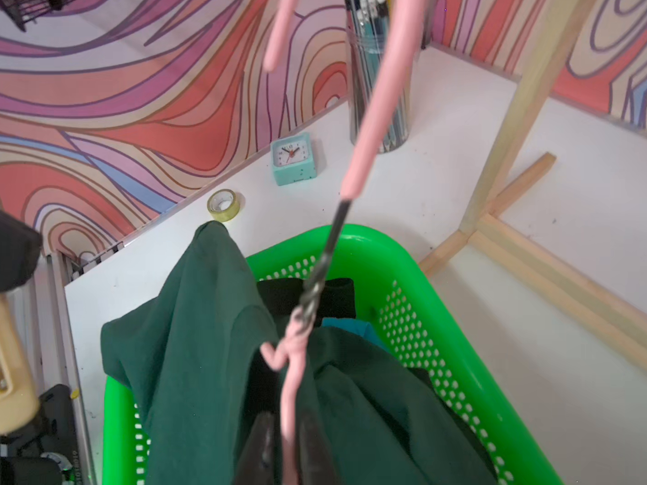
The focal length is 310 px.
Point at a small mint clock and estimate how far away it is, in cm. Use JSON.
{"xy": [294, 162], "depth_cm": 42.7}
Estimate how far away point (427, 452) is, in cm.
16.7
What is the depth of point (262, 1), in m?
0.420
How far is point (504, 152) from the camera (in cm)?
24.0
